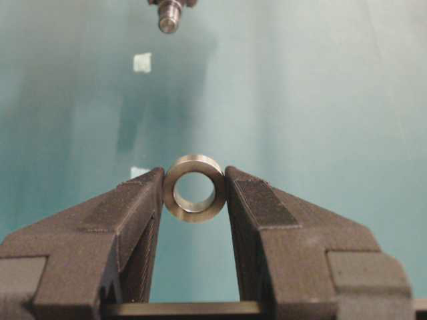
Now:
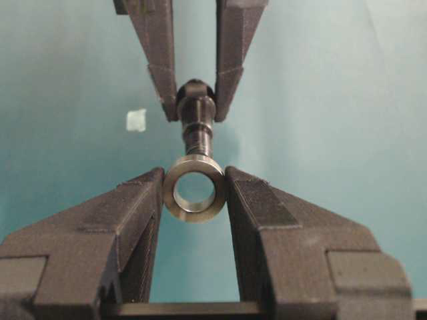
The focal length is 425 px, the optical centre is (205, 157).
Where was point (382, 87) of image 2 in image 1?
[365, 39]
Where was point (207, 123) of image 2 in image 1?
moved
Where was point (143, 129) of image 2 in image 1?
[151, 71]
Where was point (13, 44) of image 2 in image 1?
out of view
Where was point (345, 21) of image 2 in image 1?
out of view
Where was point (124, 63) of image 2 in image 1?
[133, 15]
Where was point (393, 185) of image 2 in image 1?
[372, 122]
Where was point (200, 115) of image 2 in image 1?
moved
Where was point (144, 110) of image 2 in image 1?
[152, 56]
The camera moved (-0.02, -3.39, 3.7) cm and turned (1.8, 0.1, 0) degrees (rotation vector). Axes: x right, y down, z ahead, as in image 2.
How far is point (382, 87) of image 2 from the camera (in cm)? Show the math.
In image 1: (365, 39)
Lens distortion: small
Without the rotation = (365, 39) rotated by (-1.8, -0.1, 0) degrees = (363, 53)
Parallax in y = 53 − 87 = -34 px
Pixels from centre = 53 − 157 = -104 px
Depth = (focal length × move down − pixels from centre × move ahead) ÷ parallax = (425 × (-3.39) − (-104) × 3.7) ÷ (-34) = (-1440.75 − (-384.8)) ÷ (-34) = -1055.95 ÷ (-34) = 31.1 cm
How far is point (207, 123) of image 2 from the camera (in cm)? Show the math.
In image 1: it moved, so can't triangulate
Depth ≈ 14.8 cm
